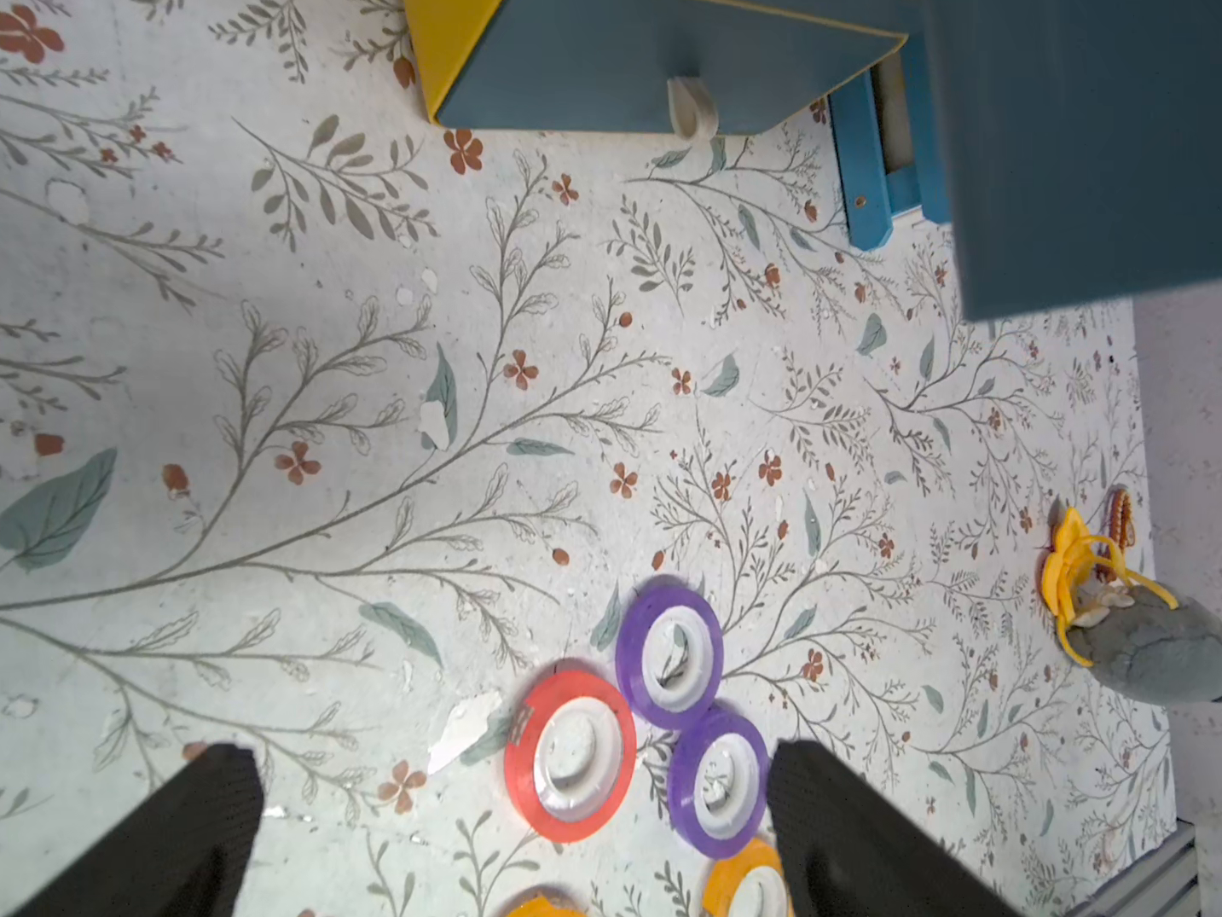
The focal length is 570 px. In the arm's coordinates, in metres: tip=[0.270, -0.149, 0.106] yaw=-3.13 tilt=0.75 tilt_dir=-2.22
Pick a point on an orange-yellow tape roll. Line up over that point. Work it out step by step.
Orange-yellow tape roll: at (759, 856)
Spot straight below the gripper: (372, 646)
Gap right in the picture ≈ 0.174 m
Gap up in the picture ≈ -0.105 m
Picture right, in the arm's axes = (cos(yaw), sin(yaw)) = (cos(-3.13), sin(-3.13)) = (-1.000, -0.012)
Picture up, in the arm's axes = (-sin(yaw), cos(yaw)) = (0.012, -1.000)
Move = gap right · picture right + gap up · picture up = 0.174 · (-1.000, -0.012) + (-0.105) · (0.012, -1.000) = (-0.175, 0.103) m
Goal = tip + move = (0.270, -0.149) + (-0.175, 0.103) = (0.095, -0.046) m
Length of the move = √((-0.175)² + 0.103²) = 0.203 m
Lined up before moving (within 0.02 m)? 0.203 ≥ 0.02, so no
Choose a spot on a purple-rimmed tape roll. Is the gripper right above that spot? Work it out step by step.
Purple-rimmed tape roll: at (668, 650)
Spot straight below the gripper: (372, 646)
Gap right in the picture ≈ 0.124 m
Gap up in the picture ≈ -0.015 m
Picture right, in the arm's axes = (cos(yaw), sin(yaw)) = (cos(-3.13), sin(-3.13)) = (-1.000, -0.012)
Picture up, in the arm's axes = (-sin(yaw), cos(yaw)) = (0.012, -1.000)
Move = gap right · picture right + gap up · picture up = 0.124 · (-1.000, -0.012) + (-0.015) · (0.012, -1.000) = (-0.124, 0.014) m
Goal = tip + move = (0.270, -0.149) + (-0.124, 0.014) = (0.146, -0.135) m
Length of the move = √((-0.124)² + 0.014²) = 0.125 m
Lined up (within 0.02 m)? 0.125 ≥ 0.02, so no
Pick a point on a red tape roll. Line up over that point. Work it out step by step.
Red tape roll: at (577, 714)
Spot straight below the gripper: (372, 646)
Gap right in the picture ≈ 0.076 m
Gap up in the picture ≈ -0.031 m
Picture right, in the arm's axes = (cos(yaw), sin(yaw)) = (cos(-3.13), sin(-3.13)) = (-1.000, -0.012)
Picture up, in the arm's axes = (-sin(yaw), cos(yaw)) = (0.012, -1.000)
Move = gap right · picture right + gap up · picture up = 0.076 · (-1.000, -0.012) + (-0.031) · (0.012, -1.000) = (-0.076, 0.030) m
Goal = tip + move = (0.270, -0.149) + (-0.076, 0.030) = (0.194, -0.119) m
Length of the move = √((-0.076)² + 0.030²) = 0.082 m
Lined up before moving (within 0.02 m)? 0.082 ≥ 0.02, so no
